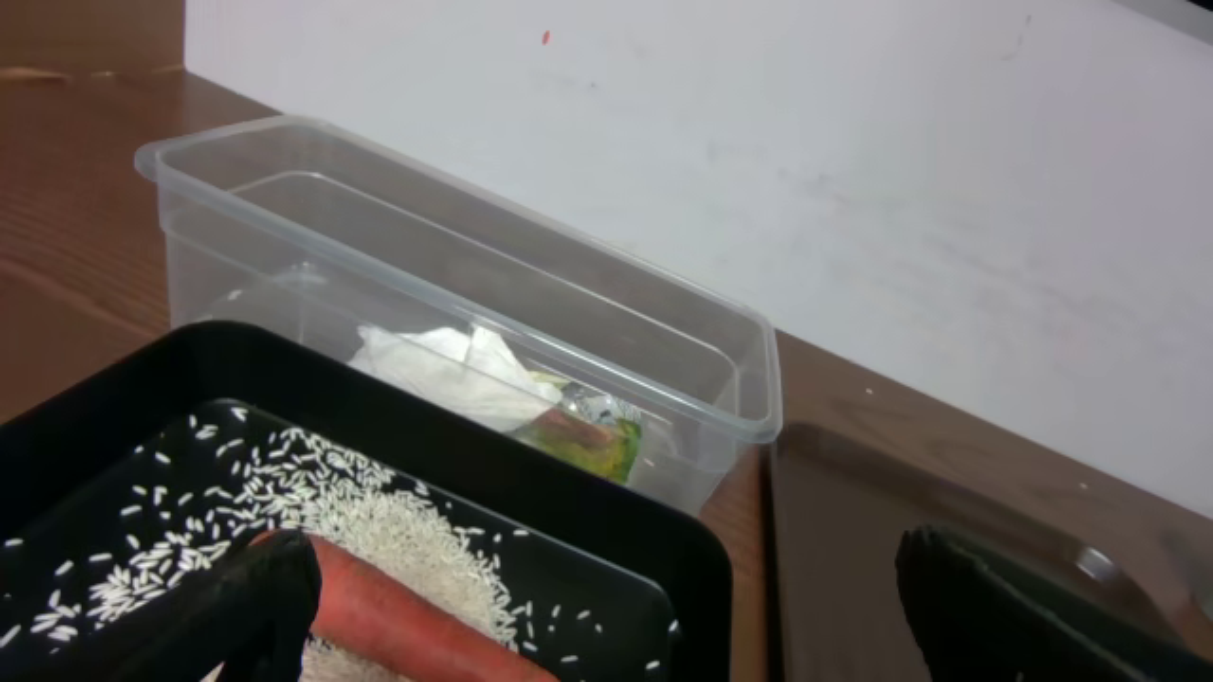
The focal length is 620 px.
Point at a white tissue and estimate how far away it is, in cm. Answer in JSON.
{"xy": [461, 370], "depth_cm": 30.6}
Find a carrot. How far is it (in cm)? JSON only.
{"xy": [376, 618], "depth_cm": 21.3}
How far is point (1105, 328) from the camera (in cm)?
56.7
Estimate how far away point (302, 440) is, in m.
0.299
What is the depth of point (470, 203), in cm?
39.2
